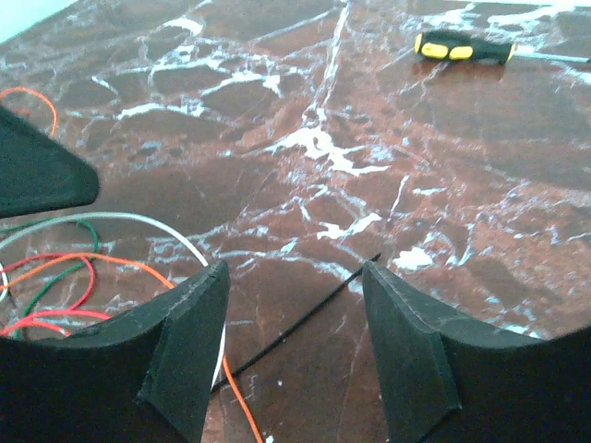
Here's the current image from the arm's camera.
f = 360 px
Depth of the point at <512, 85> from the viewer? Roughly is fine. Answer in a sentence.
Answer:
Measured from the camera, the point at <512, 85> is 307 mm away.
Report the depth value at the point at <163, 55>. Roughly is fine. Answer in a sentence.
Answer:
By my estimate, the point at <163, 55> is 406 mm from the camera.
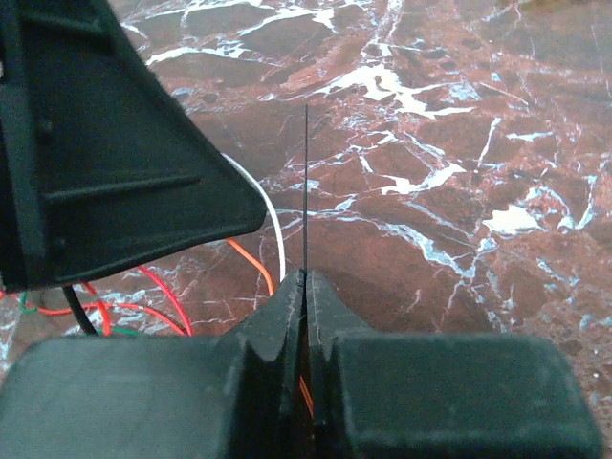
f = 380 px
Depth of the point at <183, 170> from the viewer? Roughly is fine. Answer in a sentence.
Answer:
Measured from the camera, the point at <183, 170> is 118 mm away.
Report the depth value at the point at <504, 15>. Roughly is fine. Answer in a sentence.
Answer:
By my estimate, the point at <504, 15> is 256 mm from the camera.
